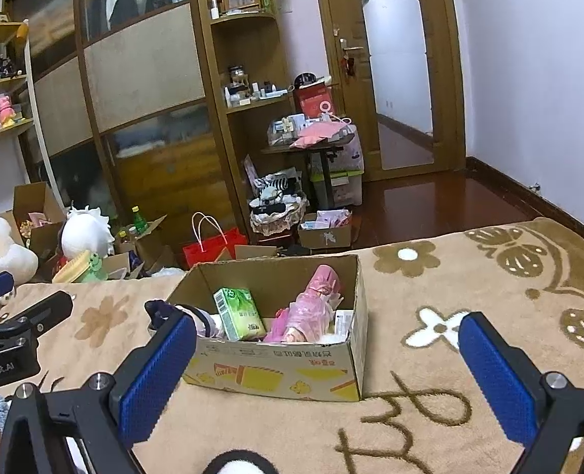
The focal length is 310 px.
depth of the point at (422,383) relative to the point at (474,450), how much more
(in metres)
0.1 meters

Determine the distance from the point at (209,455) to the point at (270,124). (in metres)
1.4 meters

camera distance: the point at (209,455) less than the point at (87,119)? (yes/no)
yes

